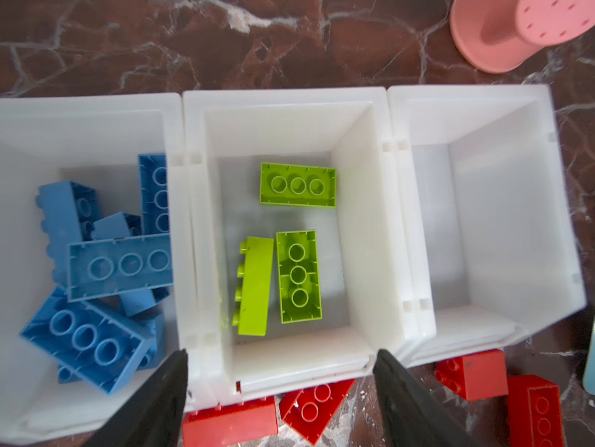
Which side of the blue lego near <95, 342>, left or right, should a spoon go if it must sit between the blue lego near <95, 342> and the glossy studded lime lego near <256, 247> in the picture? right
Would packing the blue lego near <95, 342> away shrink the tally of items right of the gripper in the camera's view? no
